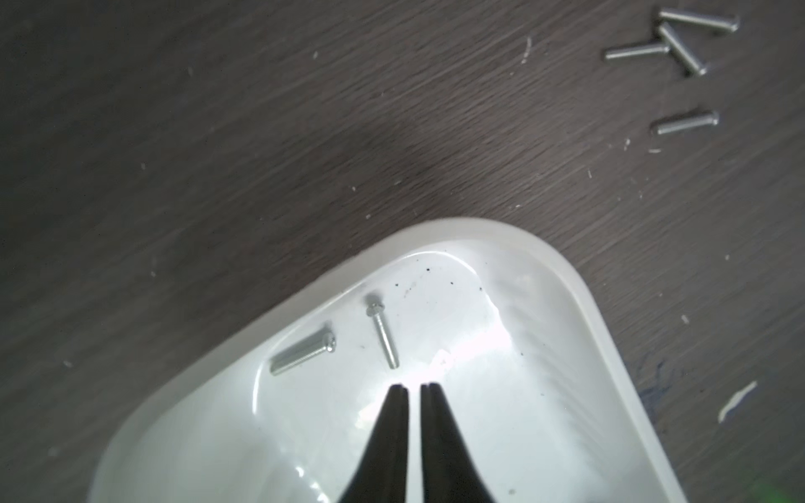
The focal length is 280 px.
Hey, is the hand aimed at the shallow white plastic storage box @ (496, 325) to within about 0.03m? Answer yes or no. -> No.
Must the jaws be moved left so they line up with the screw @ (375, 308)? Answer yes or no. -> Yes.
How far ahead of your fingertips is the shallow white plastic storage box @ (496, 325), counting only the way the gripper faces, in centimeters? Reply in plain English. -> For the fingertips to be even with the shallow white plastic storage box @ (496, 325), the arm must advance 5.4cm.
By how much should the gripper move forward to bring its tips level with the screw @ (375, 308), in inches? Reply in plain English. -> Looking down the gripper's axis, the fingertips are behind the screw @ (375, 308) by 2.0in.
